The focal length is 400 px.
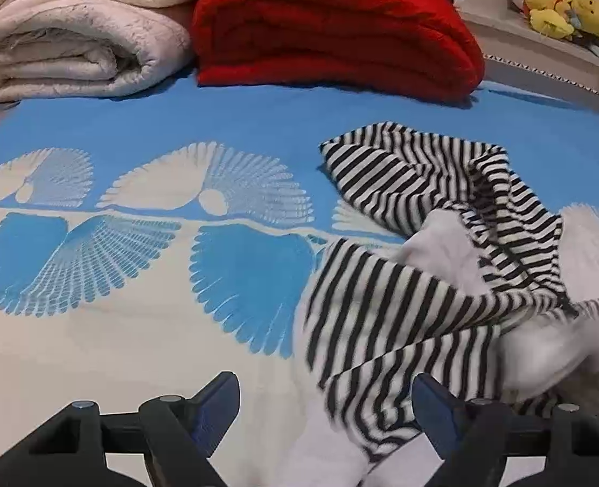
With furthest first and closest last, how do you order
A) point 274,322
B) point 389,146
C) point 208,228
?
point 389,146 > point 208,228 > point 274,322

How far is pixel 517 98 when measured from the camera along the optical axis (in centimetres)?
85.8

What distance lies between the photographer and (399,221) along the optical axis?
454mm

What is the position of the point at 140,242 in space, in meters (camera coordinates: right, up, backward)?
(-0.173, 0.004, -0.425)

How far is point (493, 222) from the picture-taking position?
0.436 meters

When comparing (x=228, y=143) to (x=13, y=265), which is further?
(x=228, y=143)

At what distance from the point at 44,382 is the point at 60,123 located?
21.06 inches

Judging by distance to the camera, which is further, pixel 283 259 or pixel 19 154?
pixel 19 154

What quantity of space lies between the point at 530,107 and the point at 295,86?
55.5 centimetres

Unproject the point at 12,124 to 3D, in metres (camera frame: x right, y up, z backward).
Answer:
(-0.583, 0.257, -0.657)

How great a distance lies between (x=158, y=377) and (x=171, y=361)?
0.75 inches

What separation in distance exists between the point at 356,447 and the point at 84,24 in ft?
2.631

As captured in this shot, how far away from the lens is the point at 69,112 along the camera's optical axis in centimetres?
67.4

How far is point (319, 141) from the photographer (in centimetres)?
59.5

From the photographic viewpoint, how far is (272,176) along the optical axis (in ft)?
1.711

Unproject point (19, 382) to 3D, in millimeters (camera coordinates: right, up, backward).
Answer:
(-256, -116, -292)

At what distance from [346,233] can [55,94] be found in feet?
2.342

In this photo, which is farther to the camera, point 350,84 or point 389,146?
point 350,84

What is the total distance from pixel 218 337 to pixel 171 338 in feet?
0.137

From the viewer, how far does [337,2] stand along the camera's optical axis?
2.012 feet

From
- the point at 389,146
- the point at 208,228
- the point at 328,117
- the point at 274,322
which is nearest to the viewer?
the point at 274,322

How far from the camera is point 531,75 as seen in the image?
107.1 centimetres

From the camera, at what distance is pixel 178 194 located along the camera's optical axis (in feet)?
1.603
